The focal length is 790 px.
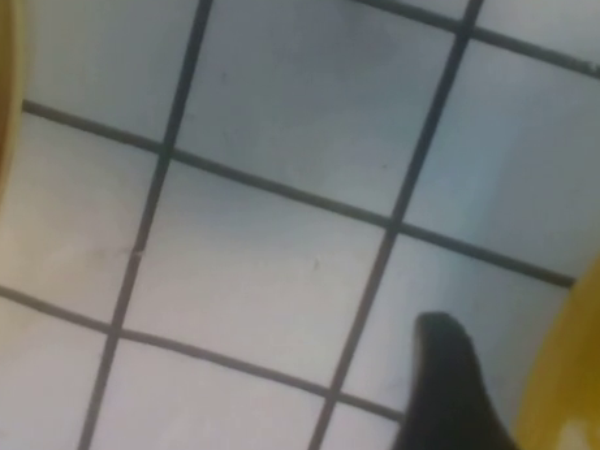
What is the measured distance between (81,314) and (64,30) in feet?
0.192

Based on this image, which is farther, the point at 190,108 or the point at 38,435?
the point at 38,435

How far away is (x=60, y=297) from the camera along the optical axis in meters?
0.169

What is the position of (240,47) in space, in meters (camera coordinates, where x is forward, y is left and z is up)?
(0.152, 0.011, 0.034)

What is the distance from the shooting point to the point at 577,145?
0.495 ft

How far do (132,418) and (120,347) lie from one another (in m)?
0.017

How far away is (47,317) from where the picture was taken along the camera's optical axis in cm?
17.0

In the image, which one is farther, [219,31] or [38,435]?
[38,435]

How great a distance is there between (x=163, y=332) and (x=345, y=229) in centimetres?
4.5

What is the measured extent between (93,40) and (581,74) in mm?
93

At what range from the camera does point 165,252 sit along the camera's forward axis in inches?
6.46

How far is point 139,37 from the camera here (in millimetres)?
153

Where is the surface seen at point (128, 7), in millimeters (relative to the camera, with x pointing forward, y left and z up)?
(152, 33, 42)

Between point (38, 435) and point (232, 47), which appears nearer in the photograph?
point (232, 47)

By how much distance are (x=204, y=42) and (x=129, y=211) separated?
1.49 inches

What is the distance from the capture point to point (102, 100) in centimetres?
15.7

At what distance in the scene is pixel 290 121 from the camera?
0.507 feet

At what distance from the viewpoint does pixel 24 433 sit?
178 millimetres

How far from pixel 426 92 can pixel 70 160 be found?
72mm

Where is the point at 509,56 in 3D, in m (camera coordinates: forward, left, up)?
(0.147, -0.039, 0.031)

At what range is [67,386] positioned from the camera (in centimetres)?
17.4
